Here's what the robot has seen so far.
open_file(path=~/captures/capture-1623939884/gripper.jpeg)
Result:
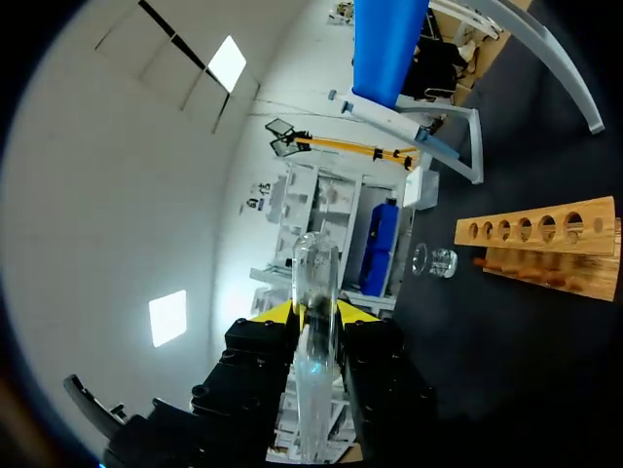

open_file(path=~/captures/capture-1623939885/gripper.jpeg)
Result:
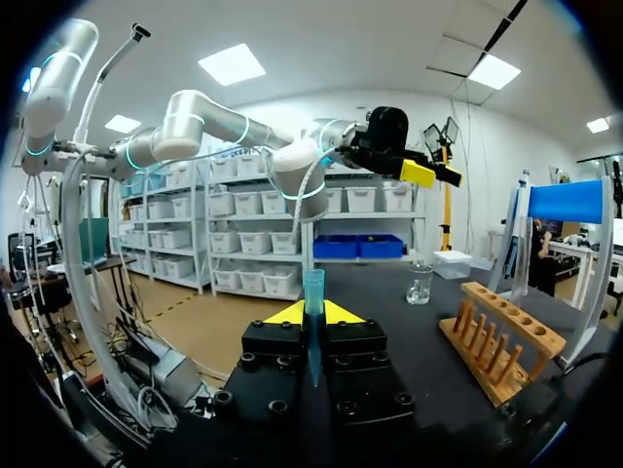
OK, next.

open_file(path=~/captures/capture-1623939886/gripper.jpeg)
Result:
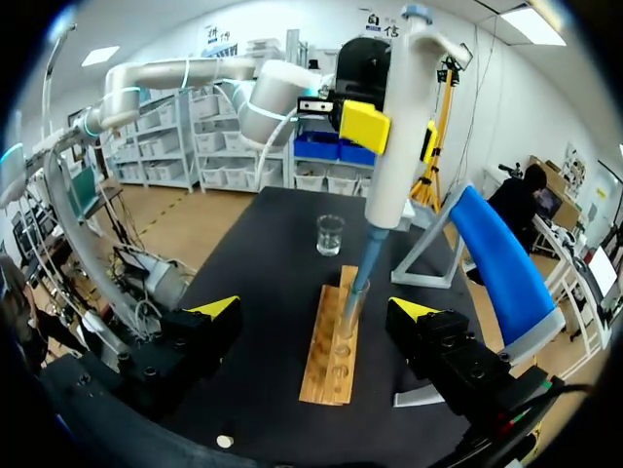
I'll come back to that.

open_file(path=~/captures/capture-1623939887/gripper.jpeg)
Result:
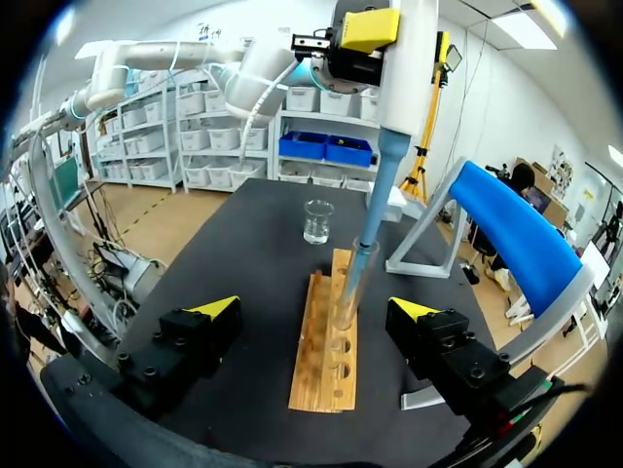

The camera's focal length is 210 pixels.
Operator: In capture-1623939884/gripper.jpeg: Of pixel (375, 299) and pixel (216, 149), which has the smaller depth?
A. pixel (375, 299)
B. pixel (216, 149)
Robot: A. pixel (375, 299)
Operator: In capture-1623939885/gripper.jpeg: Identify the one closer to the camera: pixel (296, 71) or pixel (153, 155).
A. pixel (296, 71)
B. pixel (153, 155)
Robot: B. pixel (153, 155)
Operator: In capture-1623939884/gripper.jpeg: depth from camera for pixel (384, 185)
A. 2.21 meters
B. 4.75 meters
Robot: A. 2.21 meters
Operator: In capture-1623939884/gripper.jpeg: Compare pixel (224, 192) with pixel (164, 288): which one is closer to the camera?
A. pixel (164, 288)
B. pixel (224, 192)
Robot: A. pixel (164, 288)
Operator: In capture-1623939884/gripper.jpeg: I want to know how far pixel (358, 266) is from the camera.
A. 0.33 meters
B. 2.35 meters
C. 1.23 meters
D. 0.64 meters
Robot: B. 2.35 meters
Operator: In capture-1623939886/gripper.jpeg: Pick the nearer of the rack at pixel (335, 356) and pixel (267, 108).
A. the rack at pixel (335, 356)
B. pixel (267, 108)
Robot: A. the rack at pixel (335, 356)
